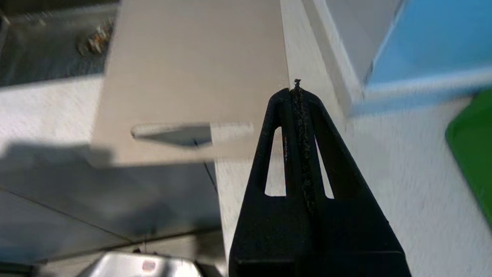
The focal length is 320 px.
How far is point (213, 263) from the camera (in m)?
0.970
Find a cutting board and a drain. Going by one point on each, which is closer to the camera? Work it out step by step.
Cutting board: at (197, 61), depth ≈ 45.8 cm
Drain: at (93, 41), depth ≈ 73.2 cm
Compare the depths: 45.8 < 73.2
Answer: cutting board
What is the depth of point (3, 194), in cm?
48.4
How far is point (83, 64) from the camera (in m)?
0.706
